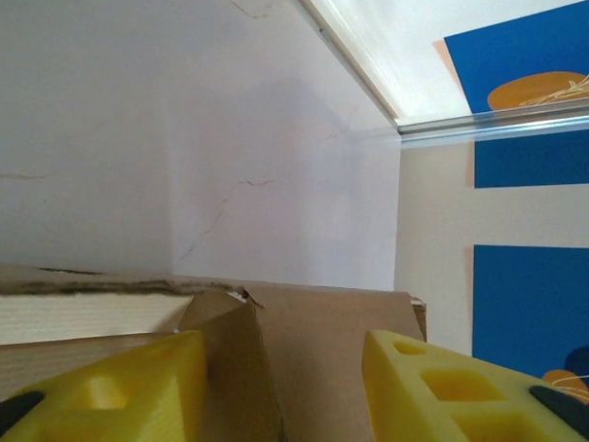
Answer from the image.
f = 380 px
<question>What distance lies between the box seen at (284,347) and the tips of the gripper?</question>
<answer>0.6cm</answer>
